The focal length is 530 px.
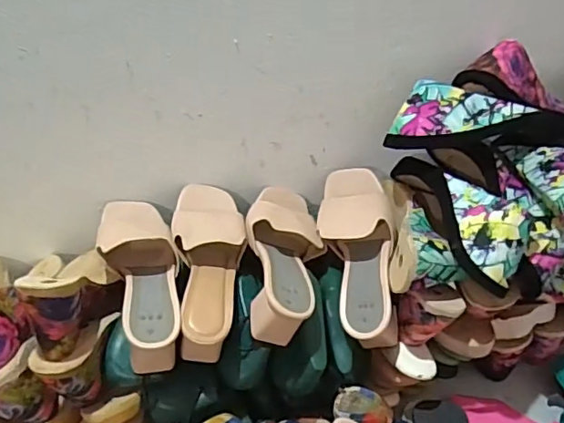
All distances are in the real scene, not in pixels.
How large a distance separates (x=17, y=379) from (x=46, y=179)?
0.239 meters

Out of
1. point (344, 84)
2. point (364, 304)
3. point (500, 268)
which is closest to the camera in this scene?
point (500, 268)

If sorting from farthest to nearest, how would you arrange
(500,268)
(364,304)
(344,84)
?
(344,84) → (364,304) → (500,268)

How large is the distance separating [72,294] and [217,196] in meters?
0.249

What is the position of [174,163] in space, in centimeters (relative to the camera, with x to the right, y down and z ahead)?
(-13.8, -6.1, 68.2)

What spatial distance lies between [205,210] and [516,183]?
377 millimetres

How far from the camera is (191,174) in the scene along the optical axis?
0.697 m

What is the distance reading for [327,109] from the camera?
67.2 cm

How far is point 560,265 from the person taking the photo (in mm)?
594

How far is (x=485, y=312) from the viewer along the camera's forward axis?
0.582m

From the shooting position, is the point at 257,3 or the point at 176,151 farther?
the point at 176,151

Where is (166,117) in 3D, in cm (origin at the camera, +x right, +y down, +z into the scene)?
(-14.0, -11.4, 64.1)

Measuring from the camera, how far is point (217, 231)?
62.9 centimetres

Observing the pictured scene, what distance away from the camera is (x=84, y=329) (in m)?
0.581

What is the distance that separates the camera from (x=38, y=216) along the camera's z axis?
68.0 cm

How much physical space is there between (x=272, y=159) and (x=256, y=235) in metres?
0.126

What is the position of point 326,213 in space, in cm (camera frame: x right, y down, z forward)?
(5.6, 0.3, 67.8)

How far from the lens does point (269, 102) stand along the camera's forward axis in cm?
65.4

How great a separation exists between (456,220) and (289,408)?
28.6cm

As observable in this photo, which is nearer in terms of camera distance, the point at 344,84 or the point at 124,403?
the point at 124,403

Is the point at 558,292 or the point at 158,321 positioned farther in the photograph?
the point at 558,292

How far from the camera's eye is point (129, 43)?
579 mm

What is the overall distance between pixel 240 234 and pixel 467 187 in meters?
0.263
